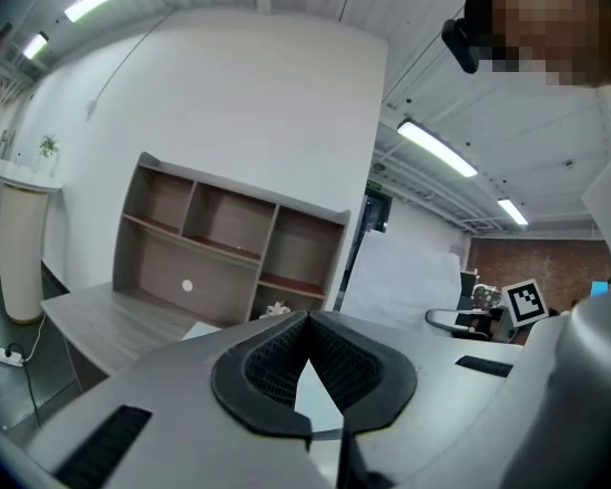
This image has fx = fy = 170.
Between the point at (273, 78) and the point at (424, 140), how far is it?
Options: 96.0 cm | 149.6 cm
149.6 cm
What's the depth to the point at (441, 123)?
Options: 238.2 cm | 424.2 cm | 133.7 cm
133.7 cm
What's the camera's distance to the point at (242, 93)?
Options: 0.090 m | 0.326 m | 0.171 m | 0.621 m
0.621 m
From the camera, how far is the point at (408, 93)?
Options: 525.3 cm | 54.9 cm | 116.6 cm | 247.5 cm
116.6 cm
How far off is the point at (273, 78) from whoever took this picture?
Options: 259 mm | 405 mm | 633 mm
633 mm
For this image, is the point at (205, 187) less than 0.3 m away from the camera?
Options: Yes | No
No
